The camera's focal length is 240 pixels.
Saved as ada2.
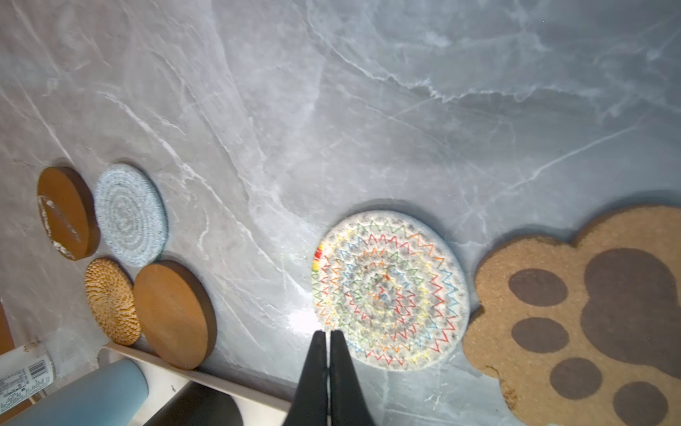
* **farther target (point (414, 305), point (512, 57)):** Point (414, 305).
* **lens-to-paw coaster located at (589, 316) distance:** 5 in.
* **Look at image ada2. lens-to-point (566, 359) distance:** 5 in.
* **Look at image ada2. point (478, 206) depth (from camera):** 5 in.
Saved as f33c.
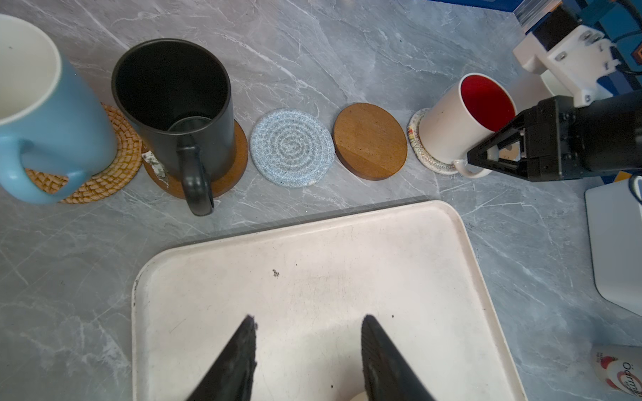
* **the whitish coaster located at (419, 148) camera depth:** 14 in.
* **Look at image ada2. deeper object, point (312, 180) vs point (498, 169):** Point (312, 180).
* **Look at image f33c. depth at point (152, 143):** 7 in.
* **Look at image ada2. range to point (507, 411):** 6 in.
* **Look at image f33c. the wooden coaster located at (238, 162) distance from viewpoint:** 10 in.
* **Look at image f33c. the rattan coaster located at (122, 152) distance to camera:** 9 in.
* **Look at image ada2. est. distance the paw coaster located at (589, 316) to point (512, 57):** 5 in.
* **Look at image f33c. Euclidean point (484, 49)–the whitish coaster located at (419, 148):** 12 in.
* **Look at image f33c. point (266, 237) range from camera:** 10 in.
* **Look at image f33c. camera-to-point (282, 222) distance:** 11 in.
